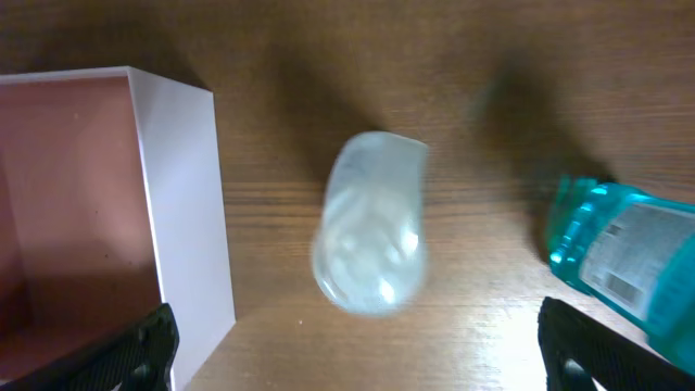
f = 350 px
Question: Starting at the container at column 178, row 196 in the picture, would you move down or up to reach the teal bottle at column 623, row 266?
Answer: down

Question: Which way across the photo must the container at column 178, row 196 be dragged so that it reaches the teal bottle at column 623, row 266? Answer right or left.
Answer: right

